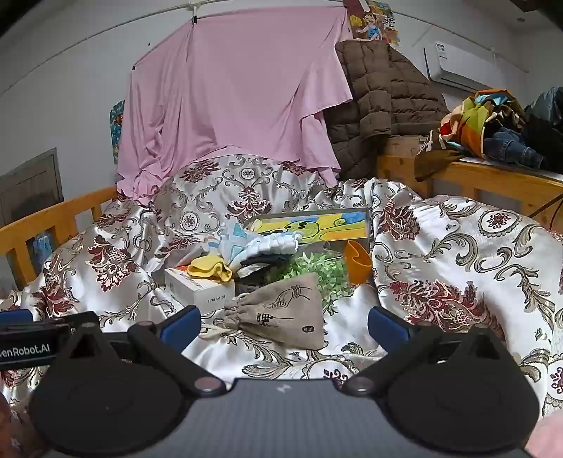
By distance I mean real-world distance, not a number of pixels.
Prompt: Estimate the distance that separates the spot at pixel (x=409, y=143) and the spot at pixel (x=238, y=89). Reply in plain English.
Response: It comes to 0.906 metres.

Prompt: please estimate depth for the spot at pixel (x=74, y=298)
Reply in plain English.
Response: It's 0.323 metres away.

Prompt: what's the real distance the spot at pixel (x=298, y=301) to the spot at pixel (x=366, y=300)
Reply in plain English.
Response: It's about 0.113 metres.

